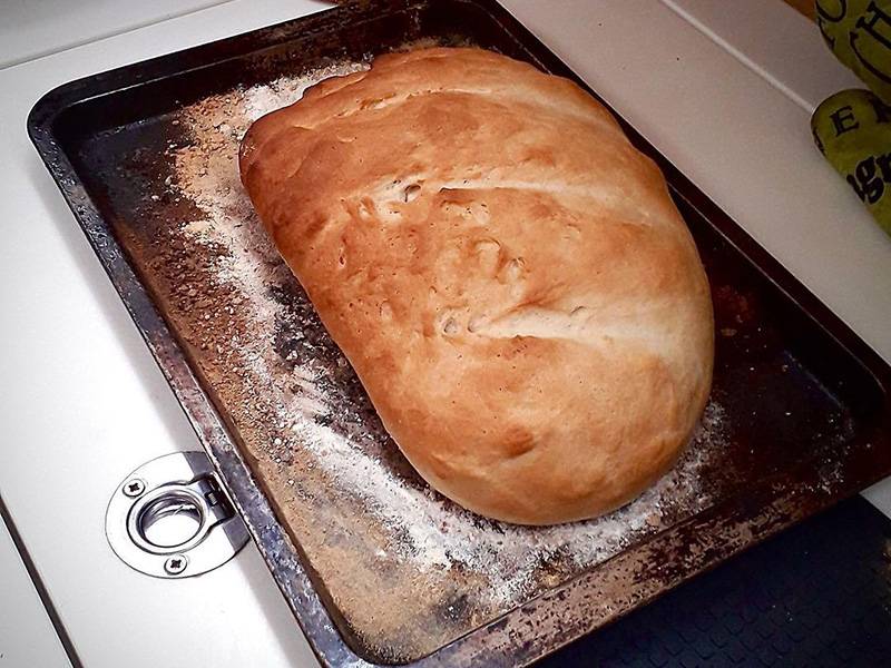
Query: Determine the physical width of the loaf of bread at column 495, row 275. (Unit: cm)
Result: 16.7 cm.
